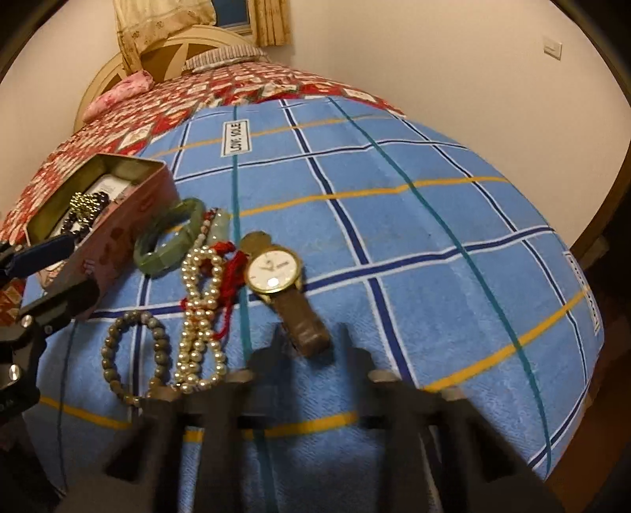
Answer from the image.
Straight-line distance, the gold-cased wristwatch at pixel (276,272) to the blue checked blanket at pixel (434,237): 11.6 cm.
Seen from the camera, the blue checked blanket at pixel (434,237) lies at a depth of 16.0 cm.
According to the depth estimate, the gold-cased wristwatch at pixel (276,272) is 14.1 cm from the camera.
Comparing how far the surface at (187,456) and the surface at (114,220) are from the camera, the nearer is the surface at (187,456).
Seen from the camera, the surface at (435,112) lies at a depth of 102.0 cm.
